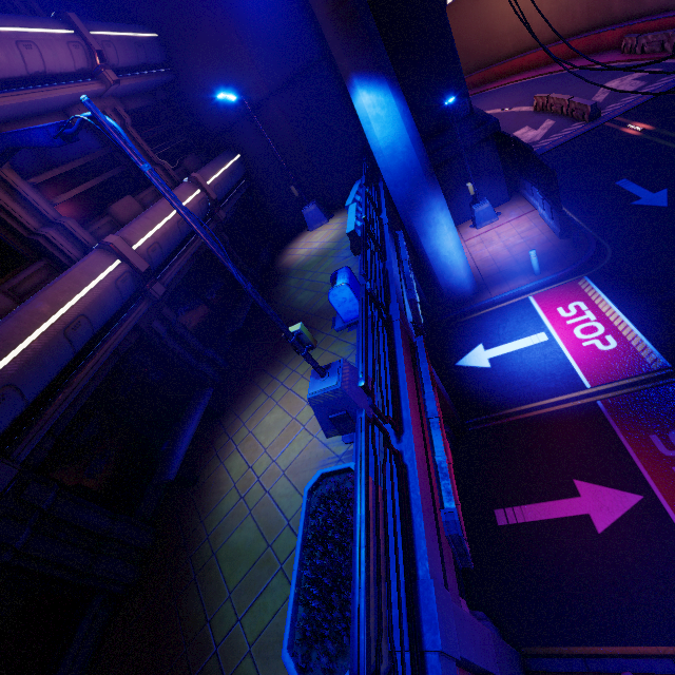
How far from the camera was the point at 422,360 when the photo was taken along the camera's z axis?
6324mm

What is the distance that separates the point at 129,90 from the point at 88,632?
48.6 feet

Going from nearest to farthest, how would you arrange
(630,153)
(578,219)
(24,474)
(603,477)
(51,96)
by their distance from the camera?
1. (24,474)
2. (603,477)
3. (51,96)
4. (578,219)
5. (630,153)

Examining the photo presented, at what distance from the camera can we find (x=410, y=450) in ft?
16.4

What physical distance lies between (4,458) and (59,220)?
17.5 ft

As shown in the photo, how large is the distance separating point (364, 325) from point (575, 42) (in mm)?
35308

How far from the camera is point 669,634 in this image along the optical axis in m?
5.66

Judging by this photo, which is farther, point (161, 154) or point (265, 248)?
point (265, 248)

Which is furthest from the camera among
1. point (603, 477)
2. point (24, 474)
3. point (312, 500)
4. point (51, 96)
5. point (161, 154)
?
point (161, 154)

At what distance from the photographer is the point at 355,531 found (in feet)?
10.6

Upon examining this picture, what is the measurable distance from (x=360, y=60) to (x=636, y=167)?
12429mm

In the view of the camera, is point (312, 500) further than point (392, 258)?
No

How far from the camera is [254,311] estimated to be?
12.9m

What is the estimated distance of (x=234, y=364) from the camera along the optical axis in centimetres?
1069

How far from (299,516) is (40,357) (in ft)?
17.0

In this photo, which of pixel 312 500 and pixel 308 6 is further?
pixel 308 6

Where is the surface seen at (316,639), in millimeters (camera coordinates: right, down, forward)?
(-219, 3223, 3600)

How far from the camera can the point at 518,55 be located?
31203 millimetres

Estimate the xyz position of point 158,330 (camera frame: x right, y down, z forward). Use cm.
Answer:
(-473, -18, 893)

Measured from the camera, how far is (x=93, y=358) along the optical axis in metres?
6.88

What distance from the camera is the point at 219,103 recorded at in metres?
14.2

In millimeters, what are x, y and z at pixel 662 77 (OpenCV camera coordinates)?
(17428, -13926, 18078)

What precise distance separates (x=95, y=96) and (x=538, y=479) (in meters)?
16.1
